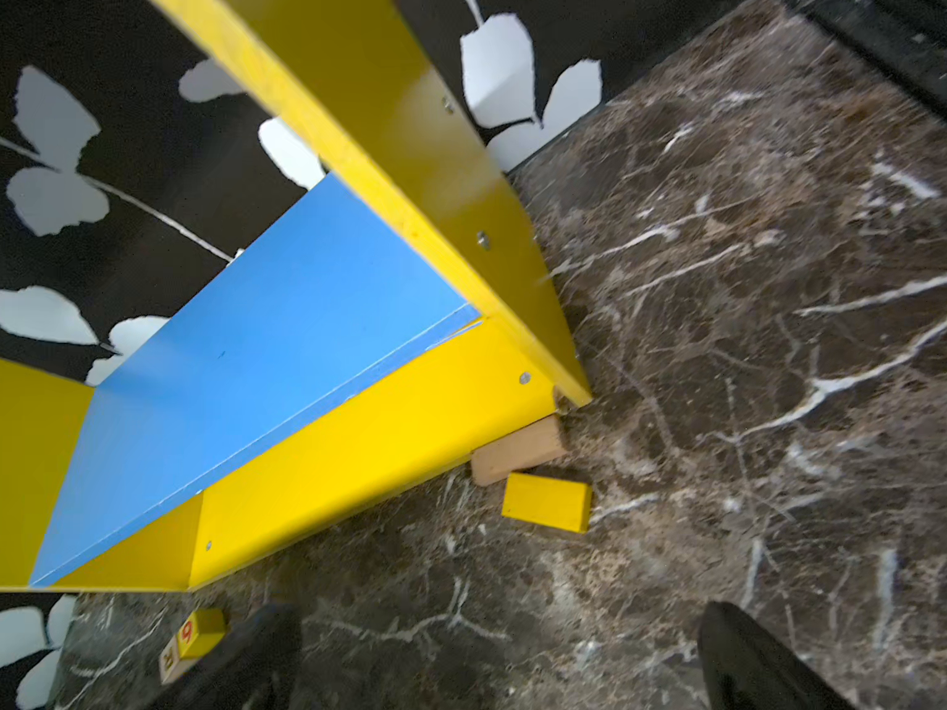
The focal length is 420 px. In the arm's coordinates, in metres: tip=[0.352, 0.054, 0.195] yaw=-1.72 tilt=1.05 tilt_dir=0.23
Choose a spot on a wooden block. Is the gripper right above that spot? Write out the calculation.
Wooden block: at (526, 449)
Going straight down, the gripper lands at: (674, 616)
Gap right in the picture ≈ -0.082 m
Gap up in the picture ≈ 0.099 m
Picture right, in the arm's axes = (cos(yaw), sin(yaw)) = (cos(-1.72), sin(-1.72)) = (-0.149, -0.989)
Picture up, in the arm's axes = (-sin(yaw), cos(yaw)) = (0.989, -0.149)
Move = gap right × picture right + gap up × picture up = -0.082 × (-0.149, -0.989) + 0.099 × (0.989, -0.149) = (0.110, 0.066) m
Goal = tip + move = (0.352, 0.054) + (0.110, 0.066) = (0.462, 0.120) m
Length of the move = √(0.110² + 0.066²) = 0.128 m
Lined up (within 0.02 m)? 0.128 ≥ 0.02, so no
